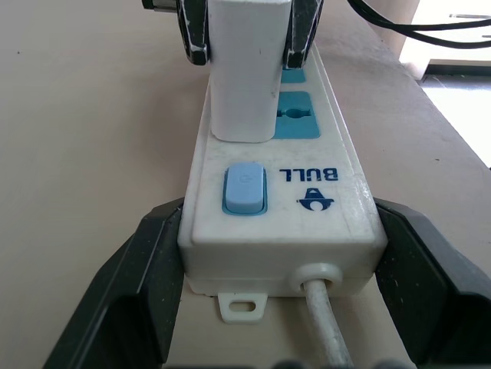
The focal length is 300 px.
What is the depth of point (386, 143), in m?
0.163
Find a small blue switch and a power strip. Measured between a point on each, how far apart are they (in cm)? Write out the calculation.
Small blue switch: at (244, 180), depth ≈ 9.0 cm
Power strip: at (304, 223), depth ≈ 8.4 cm
Gap across the image ≈ 2.1 cm
Depth gap = 9.0 − 8.4 = 0.6 cm
Straight-line distance = √(gap across the image² + depth gap²) = √(2.1² + 0.6²) = 2.2 cm
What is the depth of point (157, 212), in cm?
8.6
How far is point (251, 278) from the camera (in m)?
0.090
